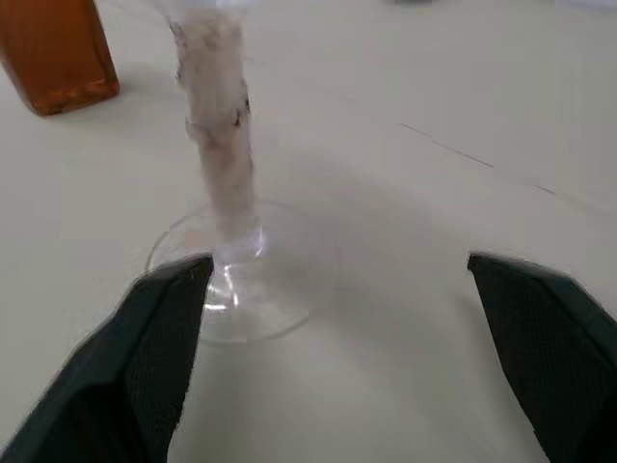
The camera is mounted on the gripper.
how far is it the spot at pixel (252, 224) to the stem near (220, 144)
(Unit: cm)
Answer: roughly 4.1 cm
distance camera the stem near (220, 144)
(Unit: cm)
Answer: Around 9.3 cm.
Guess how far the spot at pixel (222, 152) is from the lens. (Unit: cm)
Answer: Roughly 9.5 cm from the viewpoint.
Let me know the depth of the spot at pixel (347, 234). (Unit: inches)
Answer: Roughly 6.0 in.
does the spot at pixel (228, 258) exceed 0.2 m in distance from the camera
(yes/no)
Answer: No
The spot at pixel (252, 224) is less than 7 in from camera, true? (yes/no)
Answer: Yes
